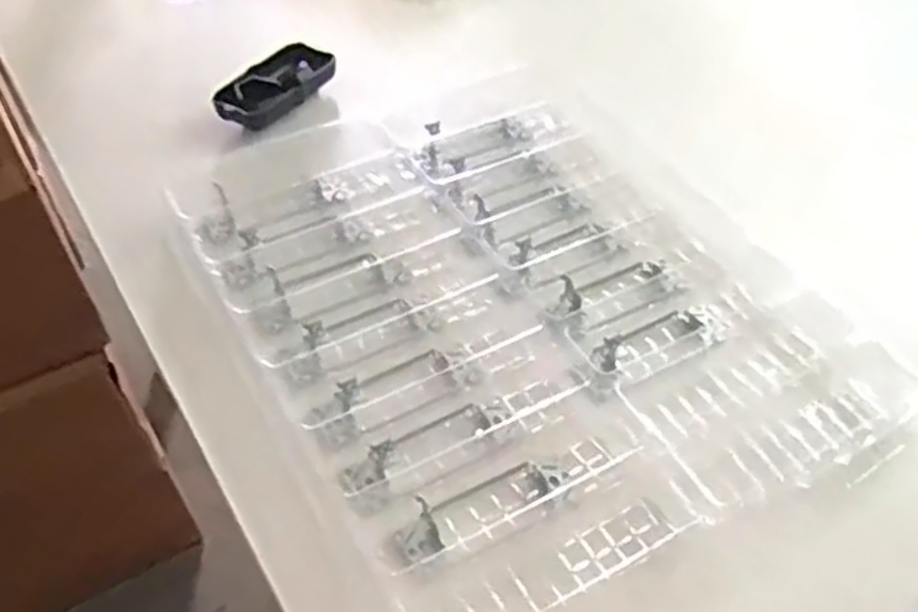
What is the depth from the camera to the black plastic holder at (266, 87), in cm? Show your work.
Opposite edges: (226, 121), (324, 51)
Real size across the view ≈ 10.1 cm
Size in the image = √((324 − 226)² + (121 − 51)²) = 120 px
Focal length ≈ 830 px
Distance from the camera = focal length × real size ÷ size in the image = 830 × 10.1 ÷ 120 = 69.9 cm
